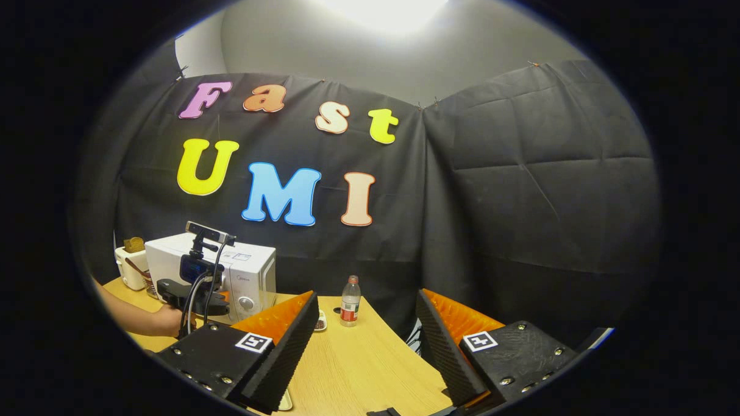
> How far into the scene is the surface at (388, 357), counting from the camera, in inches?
Maybe 15.6in.
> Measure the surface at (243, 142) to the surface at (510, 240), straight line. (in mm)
1258mm
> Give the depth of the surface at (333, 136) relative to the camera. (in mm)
The camera is 957mm from the surface at (333, 136).
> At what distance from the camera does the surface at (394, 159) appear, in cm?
The depth is 105.0cm.
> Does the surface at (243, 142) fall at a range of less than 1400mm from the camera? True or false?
true
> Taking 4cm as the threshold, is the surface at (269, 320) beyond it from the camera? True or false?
true
